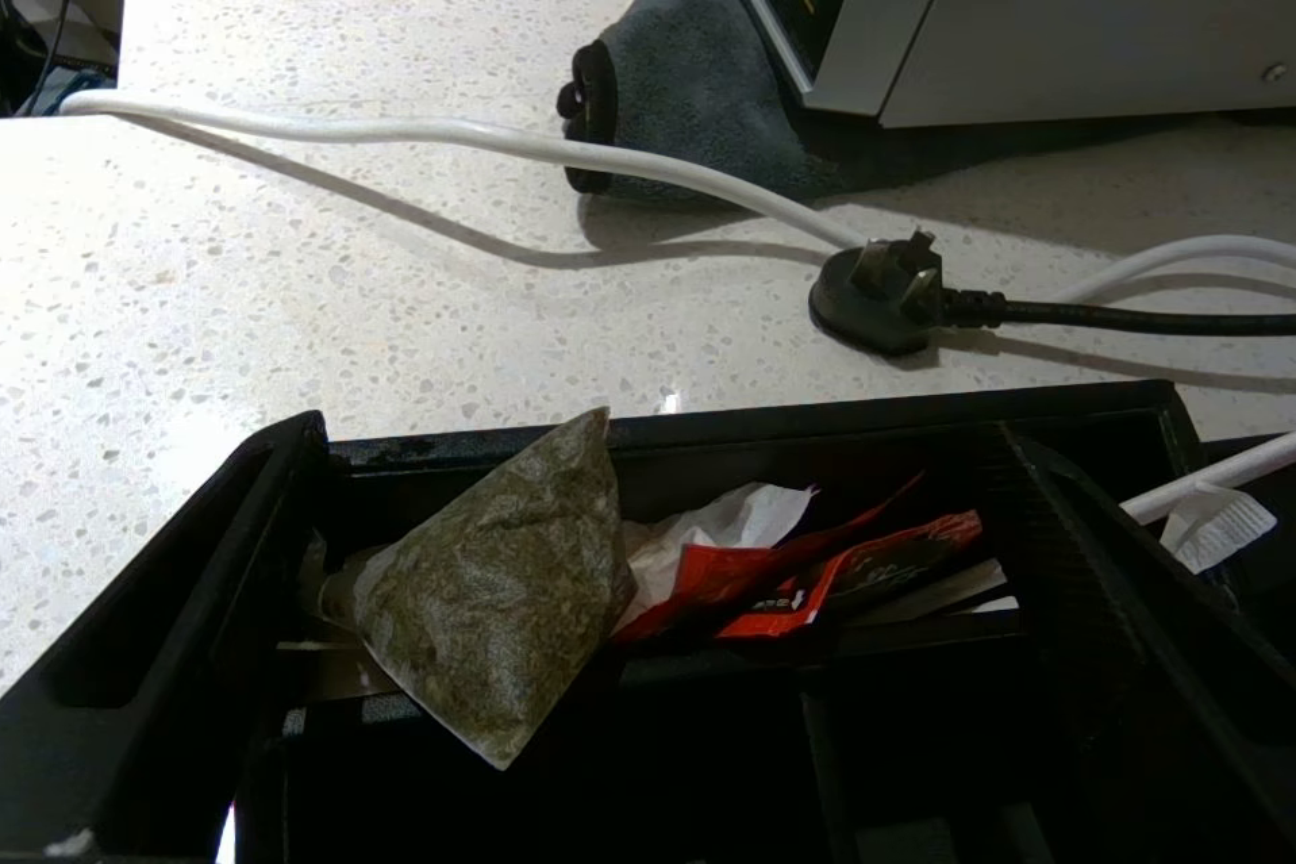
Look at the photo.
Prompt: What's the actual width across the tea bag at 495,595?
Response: approx. 4.0 cm

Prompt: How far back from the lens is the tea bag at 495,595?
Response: approx. 11.6 cm

